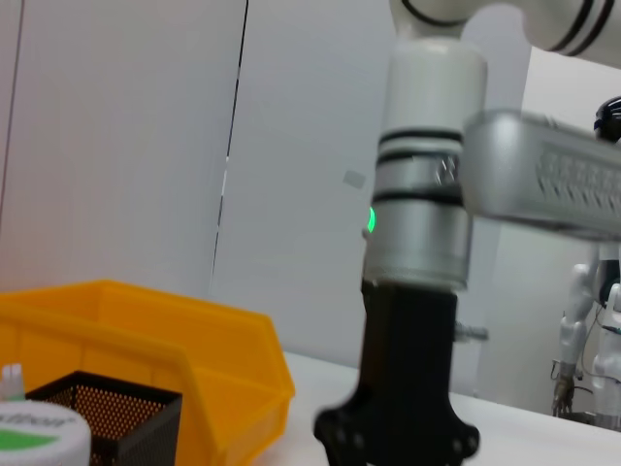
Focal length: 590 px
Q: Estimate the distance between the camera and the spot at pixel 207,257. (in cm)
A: 89.1
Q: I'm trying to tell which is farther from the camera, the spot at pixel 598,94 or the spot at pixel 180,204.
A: spot at pixel 598,94
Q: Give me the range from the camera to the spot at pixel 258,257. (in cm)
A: 88.7
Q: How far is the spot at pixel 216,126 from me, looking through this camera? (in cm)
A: 86.2
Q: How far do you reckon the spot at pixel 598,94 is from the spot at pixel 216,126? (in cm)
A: 213.4
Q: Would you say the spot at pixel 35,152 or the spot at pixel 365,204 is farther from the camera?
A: spot at pixel 365,204
